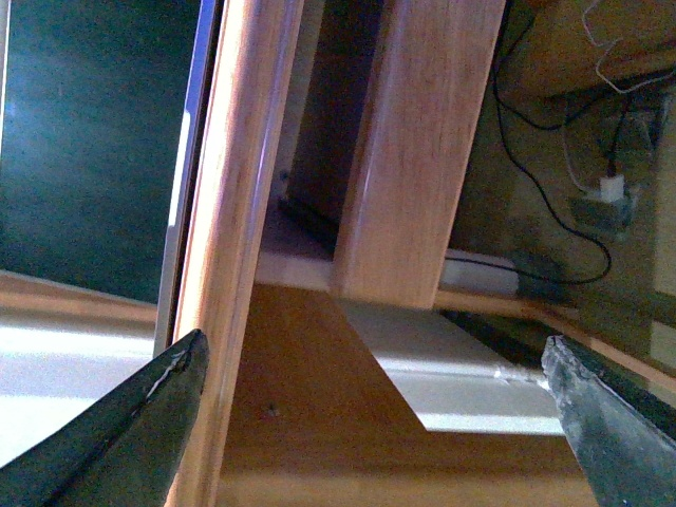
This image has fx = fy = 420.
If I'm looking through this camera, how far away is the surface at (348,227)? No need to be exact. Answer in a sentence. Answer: The distance between the lens and the surface at (348,227) is 7 inches.
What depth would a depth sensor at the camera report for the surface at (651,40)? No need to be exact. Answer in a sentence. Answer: The distance between the lens and the surface at (651,40) is 27 inches.
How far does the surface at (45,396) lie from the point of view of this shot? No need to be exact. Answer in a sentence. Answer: The camera is separated from the surface at (45,396) by 17 inches.
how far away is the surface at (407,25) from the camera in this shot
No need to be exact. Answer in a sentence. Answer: Measured from the camera, the surface at (407,25) is 6 inches away.
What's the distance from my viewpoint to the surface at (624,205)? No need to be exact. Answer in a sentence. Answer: The z-distance from the camera to the surface at (624,205) is 31 inches.
